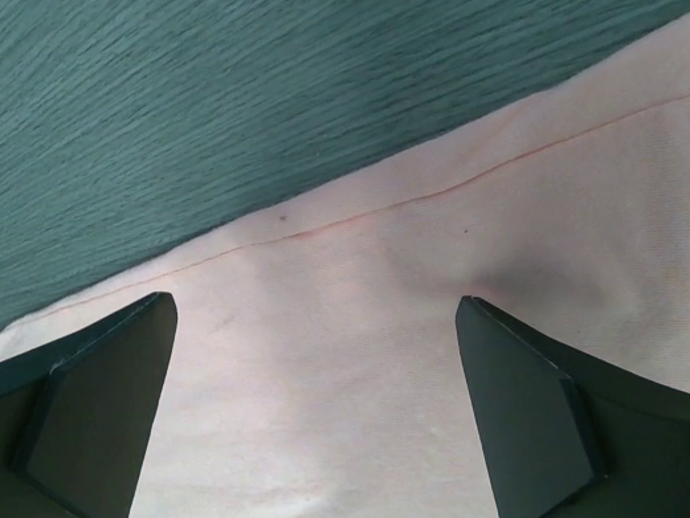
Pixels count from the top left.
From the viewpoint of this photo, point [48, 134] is 212 mm away.
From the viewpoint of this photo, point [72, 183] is 216 mm away.
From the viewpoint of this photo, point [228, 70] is 161 mm away.
